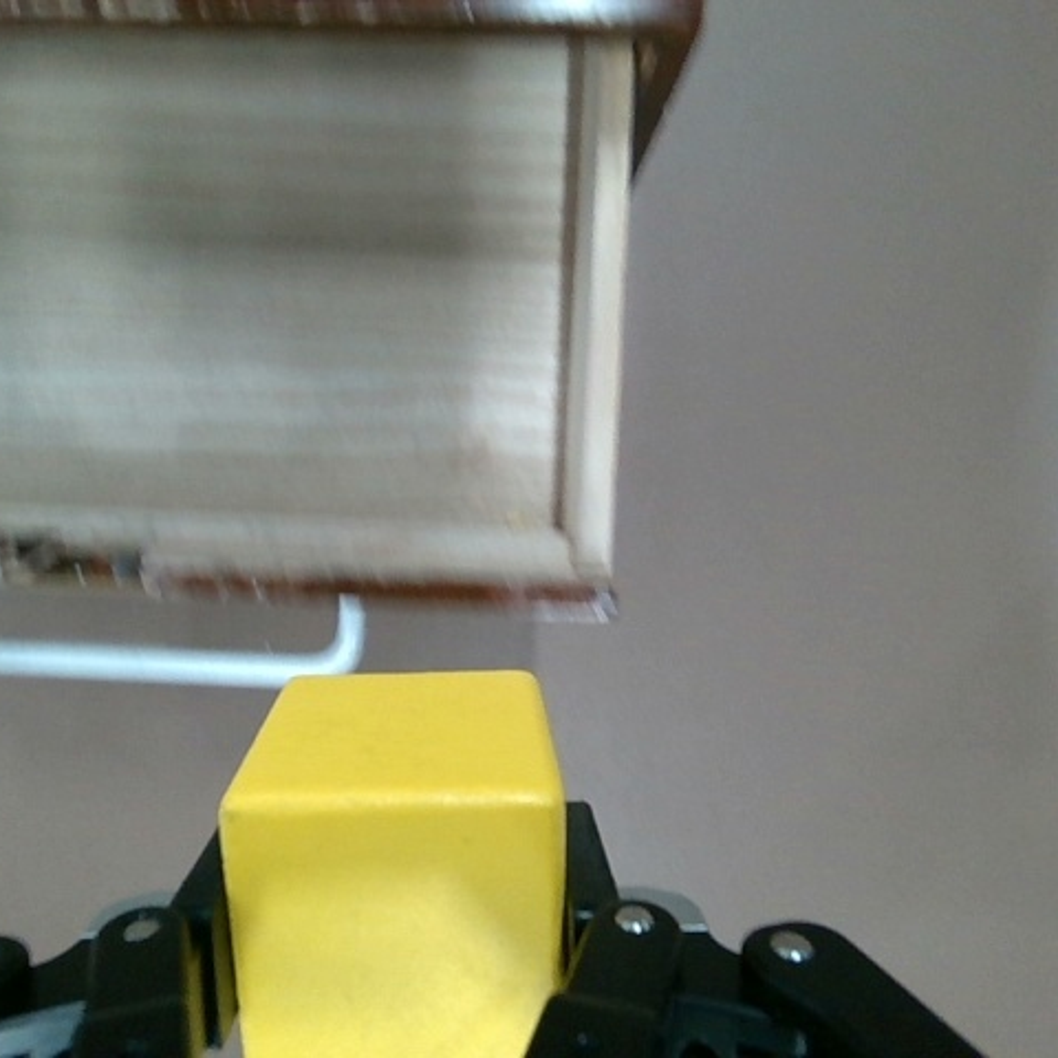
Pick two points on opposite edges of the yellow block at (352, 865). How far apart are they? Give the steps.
Actual span ≈ 5.0 cm
Endpoints: (225, 865), (563, 865)
Apparent span = 563 − 225 = 338 px
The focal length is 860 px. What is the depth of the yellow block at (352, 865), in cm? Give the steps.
Depth = focal length × actual span ÷ apparent span = 860 × 5.0 ÷ 338 = 12.7 cm
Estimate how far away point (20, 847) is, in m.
0.428
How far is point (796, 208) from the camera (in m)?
0.427
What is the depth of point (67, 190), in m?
0.314
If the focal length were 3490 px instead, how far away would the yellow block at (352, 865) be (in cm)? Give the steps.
Depth = focal length × actual span ÷ apparent span = 3490 × 5.0 ÷ 338 = 51.6 cm
